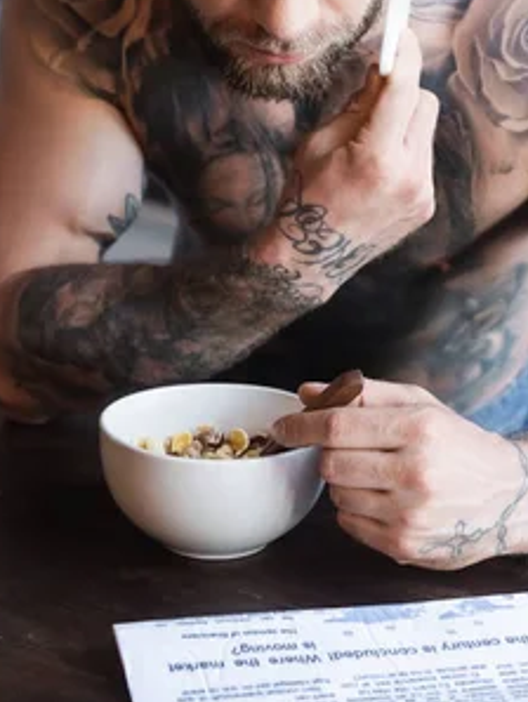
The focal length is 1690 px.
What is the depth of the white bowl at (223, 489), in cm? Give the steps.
Edges: (102, 472), (321, 473)
True span ≈ 12.4 cm
Span in pixels = √((321 − 102)² + (473 − 472)²) = 219 px
Distance = focal length × true span ÷ span in pixels = 1690 × 12.4 ÷ 219 = 95.7 cm
